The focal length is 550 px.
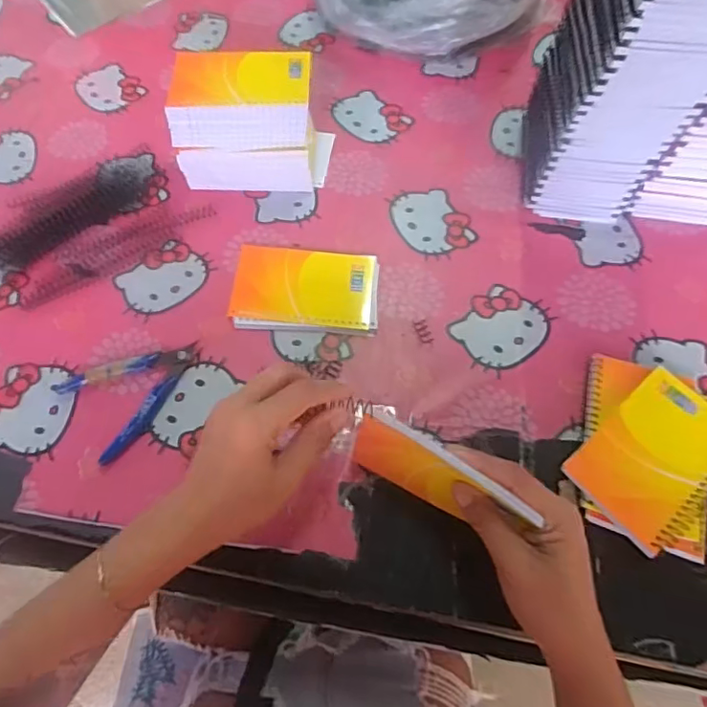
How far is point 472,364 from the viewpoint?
1.643ft

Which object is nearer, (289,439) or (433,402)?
(289,439)

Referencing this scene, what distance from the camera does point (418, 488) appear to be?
17.19 inches

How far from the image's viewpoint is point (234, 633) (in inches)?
21.28

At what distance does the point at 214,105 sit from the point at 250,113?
1.29 inches

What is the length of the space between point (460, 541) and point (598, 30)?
40.9cm

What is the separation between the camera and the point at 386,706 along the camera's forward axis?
53.8 cm

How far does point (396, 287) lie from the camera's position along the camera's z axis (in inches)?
20.78

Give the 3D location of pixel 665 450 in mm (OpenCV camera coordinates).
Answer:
(238, 72, 462)

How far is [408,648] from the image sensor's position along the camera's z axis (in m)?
0.560

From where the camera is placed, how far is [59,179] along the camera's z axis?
0.561 meters

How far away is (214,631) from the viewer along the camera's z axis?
0.536m

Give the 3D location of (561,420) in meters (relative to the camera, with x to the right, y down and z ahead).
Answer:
(0.169, 0.053, 0.483)

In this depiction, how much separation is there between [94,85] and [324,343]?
447mm

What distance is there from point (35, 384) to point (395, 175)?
0.407 metres

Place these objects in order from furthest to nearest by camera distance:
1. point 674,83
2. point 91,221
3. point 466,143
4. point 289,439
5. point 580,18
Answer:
point 466,143, point 91,221, point 580,18, point 674,83, point 289,439

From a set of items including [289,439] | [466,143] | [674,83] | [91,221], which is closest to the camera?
[289,439]

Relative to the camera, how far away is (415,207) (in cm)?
56.5

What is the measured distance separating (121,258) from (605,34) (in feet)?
1.496

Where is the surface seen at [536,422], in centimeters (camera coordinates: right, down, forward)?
(14.9, 5.5, 48.1)

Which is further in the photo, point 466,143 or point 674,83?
point 466,143

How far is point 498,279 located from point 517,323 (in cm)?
4.8

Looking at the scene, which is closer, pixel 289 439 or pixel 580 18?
pixel 289 439
